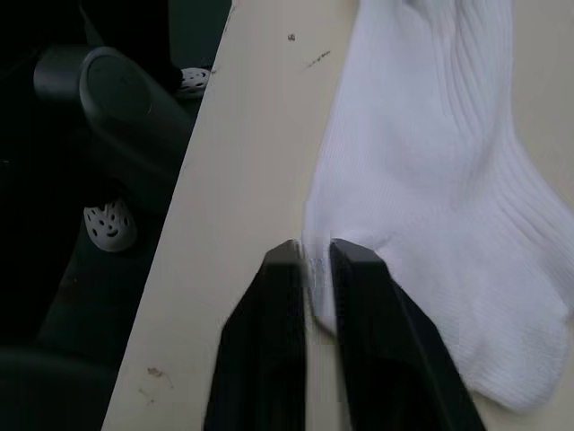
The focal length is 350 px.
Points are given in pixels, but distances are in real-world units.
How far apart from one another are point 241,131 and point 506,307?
0.100m

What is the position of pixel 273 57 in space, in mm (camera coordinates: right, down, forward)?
(-5, -65, 146)

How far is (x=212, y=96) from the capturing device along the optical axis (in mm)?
136

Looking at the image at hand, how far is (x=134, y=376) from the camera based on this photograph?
9.3cm

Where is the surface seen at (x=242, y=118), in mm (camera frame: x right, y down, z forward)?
(-16, -35, 131)

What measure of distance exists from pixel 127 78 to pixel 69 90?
0.162 feet

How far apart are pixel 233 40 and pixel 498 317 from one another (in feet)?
0.464

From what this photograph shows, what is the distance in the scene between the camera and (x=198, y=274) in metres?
0.105

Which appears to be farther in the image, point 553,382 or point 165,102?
point 165,102

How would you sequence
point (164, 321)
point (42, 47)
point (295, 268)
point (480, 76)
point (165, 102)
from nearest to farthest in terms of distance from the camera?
point (295, 268)
point (164, 321)
point (480, 76)
point (42, 47)
point (165, 102)

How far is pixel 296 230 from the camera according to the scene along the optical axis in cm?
10.8

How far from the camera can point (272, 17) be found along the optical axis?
0.158 metres

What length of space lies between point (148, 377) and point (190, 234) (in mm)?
41

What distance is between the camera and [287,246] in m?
0.092

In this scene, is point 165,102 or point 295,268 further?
point 165,102

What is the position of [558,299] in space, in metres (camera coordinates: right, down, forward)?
(0.074, 0.023, 0.094)

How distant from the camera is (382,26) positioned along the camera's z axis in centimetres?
14.9

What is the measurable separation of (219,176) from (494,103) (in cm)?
10.1

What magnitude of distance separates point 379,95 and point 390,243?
60mm

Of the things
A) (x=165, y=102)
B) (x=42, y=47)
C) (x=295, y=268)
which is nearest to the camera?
(x=295, y=268)

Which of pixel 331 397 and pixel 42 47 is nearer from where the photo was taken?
pixel 331 397

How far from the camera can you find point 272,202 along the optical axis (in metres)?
0.114

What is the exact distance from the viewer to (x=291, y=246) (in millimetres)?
92
